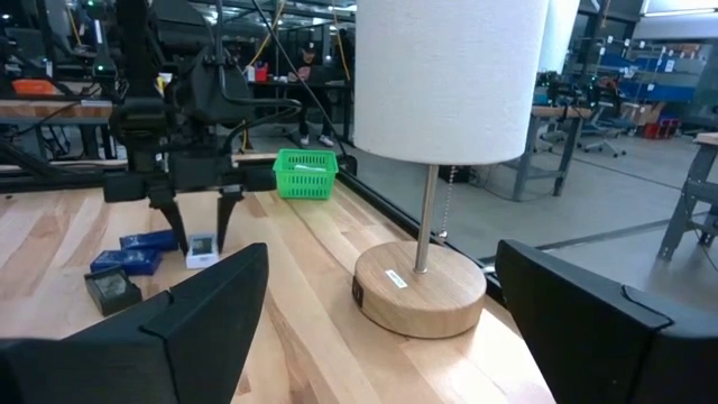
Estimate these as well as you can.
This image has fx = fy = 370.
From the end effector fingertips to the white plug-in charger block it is 37 cm.
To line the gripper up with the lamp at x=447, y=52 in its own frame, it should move 5 cm right and 6 cm up.
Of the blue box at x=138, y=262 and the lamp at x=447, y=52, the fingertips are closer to the lamp.
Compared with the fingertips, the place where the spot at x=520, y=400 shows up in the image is lower.
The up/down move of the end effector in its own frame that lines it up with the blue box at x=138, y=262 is 15 cm down.
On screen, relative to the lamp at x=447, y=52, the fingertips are lower.
